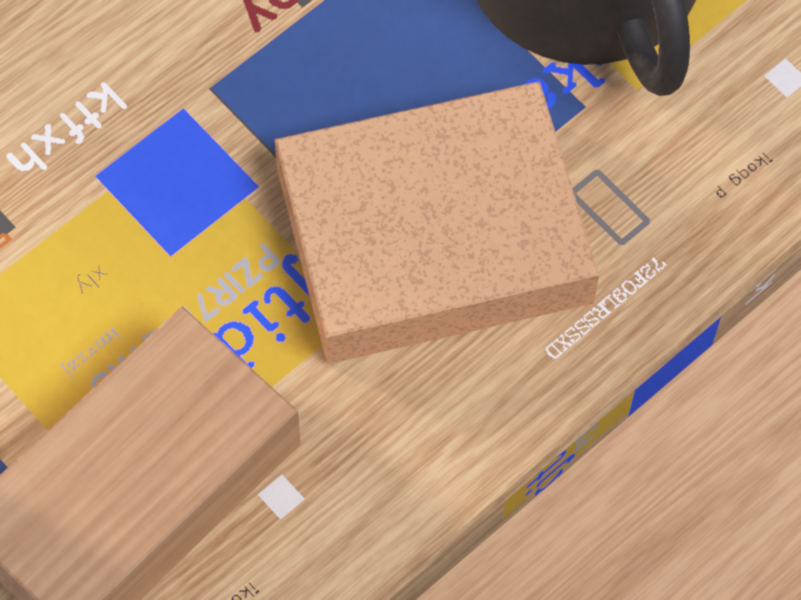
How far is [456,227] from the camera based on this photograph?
85.9 centimetres

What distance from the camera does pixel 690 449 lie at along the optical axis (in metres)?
1.800

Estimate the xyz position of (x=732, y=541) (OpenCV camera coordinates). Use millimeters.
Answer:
(221, 161, 1774)

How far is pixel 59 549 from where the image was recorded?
80.7 cm

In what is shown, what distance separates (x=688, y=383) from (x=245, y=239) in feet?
3.185

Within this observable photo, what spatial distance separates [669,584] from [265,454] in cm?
96.7

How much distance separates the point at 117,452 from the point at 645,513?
3.278 feet

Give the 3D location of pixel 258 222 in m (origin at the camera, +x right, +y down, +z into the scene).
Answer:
(-0.047, -0.026, 0.886)

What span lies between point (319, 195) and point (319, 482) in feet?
0.305

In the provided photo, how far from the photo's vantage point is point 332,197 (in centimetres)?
86.2

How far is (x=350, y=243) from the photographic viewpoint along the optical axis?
0.856 metres

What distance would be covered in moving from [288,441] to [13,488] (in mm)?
88

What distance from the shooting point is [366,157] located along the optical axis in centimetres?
86.8

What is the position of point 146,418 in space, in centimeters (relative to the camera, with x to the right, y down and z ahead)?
(-7.9, 3.7, 82.4)

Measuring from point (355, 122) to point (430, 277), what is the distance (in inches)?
2.39

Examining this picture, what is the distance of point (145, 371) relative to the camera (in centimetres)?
83.0

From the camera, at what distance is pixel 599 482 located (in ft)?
5.872

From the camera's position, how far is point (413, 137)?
2.858ft
